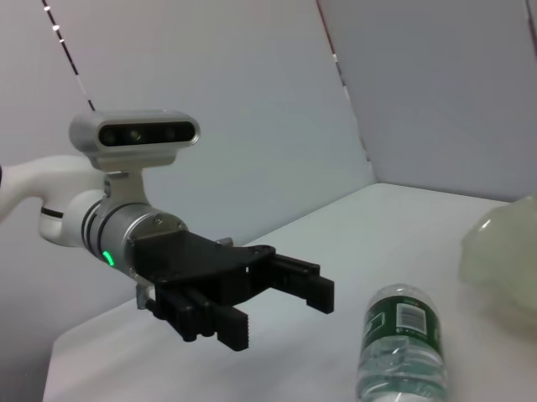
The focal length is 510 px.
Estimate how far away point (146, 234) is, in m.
0.356
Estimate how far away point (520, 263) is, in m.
0.462
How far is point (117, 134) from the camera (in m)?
0.340
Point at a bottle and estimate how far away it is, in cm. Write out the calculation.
Position in the image: (401, 368)
Edges: (362, 343), (440, 343)
Apparent size = 440 − 362 = 78 px
Physical size ≈ 5.4 cm
Distance = focal length × physical size ÷ apparent size = 510 × 5.4 ÷ 78 = 35.3 cm
